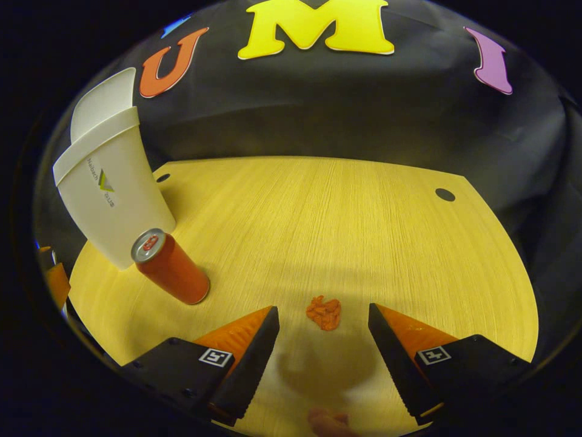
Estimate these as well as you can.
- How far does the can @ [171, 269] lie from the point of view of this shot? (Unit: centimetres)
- 18.1 cm.
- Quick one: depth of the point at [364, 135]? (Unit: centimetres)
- 42.5 cm.
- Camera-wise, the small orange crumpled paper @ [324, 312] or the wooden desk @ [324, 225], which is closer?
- The small orange crumpled paper.
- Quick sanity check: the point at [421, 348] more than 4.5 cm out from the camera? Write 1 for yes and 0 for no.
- 1
